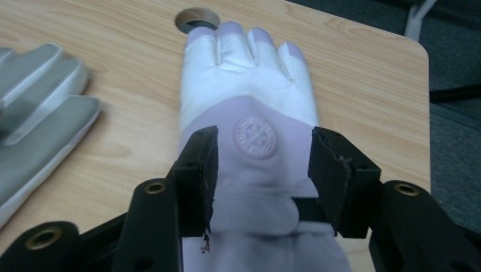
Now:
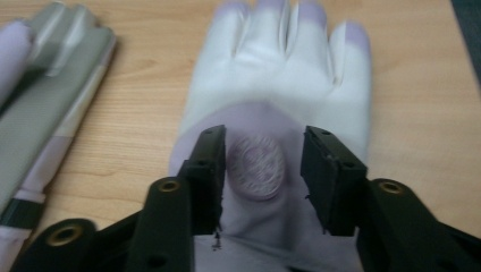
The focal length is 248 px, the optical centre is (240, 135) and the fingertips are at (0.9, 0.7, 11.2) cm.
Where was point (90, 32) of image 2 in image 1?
[71, 102]
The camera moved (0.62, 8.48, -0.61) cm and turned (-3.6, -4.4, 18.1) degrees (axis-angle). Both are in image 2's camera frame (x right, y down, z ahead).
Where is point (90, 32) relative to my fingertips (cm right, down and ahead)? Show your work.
In image 1: (71, 102)
Lens distortion: small
Corrected for the turn = (71, 102) rotated by (3.6, 4.4, -18.1) degrees = (93, 137)
Disparity in y = 137 - 32 = 105 px
Pixels from centre = 137 - 135 = 2 px
Depth = (focal length × move down - pixels from centre × move ahead) / disparity = (248 × 8.48 - 2 × (-0.61)) / 105 = (2103.04 - (-1.22)) / 105 = 2104.26 / 105 = 20.0 cm
Right of the camera ≈ -12.3 cm
Down from the camera ≈ -8.5 cm
From the fingertips = (right, down, depth) - fingertips = (-12.3, -8.5, 20.0) - (0.9, 0.7, 11.2) = (-13.2, -9.2, 8.8) cm
Between the fingers? no
